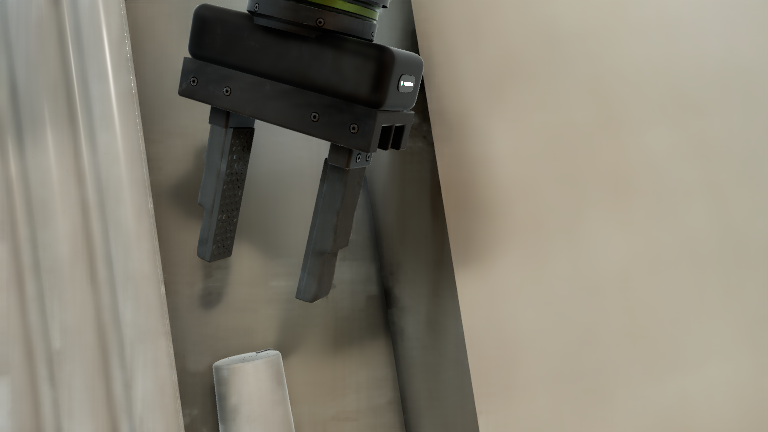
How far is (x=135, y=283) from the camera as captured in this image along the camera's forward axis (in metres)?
0.338

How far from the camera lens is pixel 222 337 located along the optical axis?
446 millimetres

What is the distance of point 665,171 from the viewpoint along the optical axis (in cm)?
41.4

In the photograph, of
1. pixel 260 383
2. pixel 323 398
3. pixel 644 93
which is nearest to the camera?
pixel 260 383

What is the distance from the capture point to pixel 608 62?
1.339 feet

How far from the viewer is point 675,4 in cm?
42.9

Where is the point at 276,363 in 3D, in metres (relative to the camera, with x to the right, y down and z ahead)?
(-0.063, 0.086, 0.382)

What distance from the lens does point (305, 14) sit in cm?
29.2

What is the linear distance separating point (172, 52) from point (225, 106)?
0.158 metres

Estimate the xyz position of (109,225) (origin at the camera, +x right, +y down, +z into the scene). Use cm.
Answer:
(-14.2, 0.5, 33.8)

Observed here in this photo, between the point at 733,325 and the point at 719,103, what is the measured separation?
14.5cm

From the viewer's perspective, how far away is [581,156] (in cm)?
39.6

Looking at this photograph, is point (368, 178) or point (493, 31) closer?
point (493, 31)

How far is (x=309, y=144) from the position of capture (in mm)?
477

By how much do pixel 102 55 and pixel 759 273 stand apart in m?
0.421

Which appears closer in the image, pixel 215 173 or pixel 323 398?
pixel 215 173

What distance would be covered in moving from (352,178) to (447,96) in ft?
0.285

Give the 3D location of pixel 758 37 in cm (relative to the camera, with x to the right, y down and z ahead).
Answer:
(25.7, -12.2, 44.9)

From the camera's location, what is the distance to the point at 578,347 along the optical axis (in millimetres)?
383

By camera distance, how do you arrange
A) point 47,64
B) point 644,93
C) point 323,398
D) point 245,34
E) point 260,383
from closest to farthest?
1. point 245,34
2. point 47,64
3. point 260,383
4. point 644,93
5. point 323,398

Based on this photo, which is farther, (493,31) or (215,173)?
(493,31)

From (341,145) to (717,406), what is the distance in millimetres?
295

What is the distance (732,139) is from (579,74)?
12.2 cm
